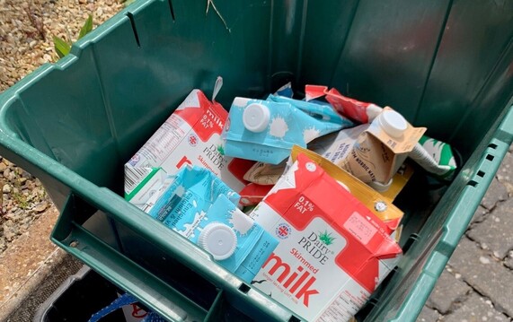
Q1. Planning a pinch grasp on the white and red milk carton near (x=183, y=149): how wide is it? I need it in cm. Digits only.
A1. 11.2

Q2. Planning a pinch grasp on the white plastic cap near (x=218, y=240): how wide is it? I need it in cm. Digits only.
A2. 3.5

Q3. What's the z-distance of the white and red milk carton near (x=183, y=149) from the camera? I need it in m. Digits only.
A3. 0.893

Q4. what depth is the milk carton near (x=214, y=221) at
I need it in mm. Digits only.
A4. 784

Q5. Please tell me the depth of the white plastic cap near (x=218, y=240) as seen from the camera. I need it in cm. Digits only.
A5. 74.0

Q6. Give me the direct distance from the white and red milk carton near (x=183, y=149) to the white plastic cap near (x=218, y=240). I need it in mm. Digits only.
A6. 182

